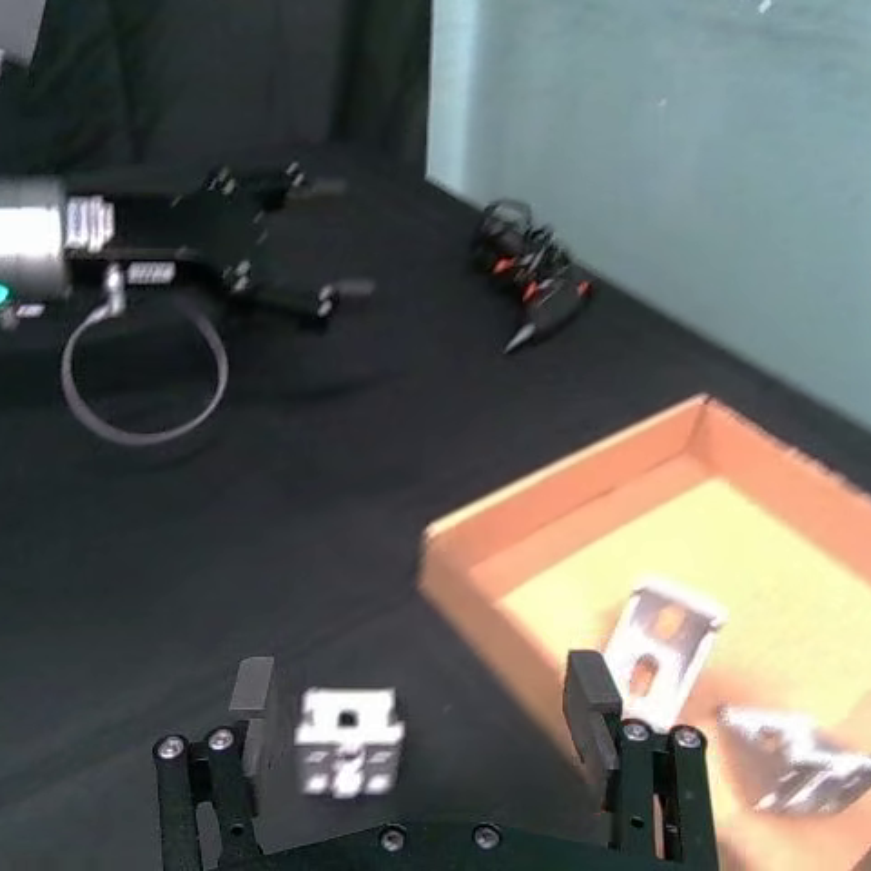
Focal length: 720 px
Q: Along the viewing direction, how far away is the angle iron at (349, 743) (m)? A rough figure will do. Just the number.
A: 0.24
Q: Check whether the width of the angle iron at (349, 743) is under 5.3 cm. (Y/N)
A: Y
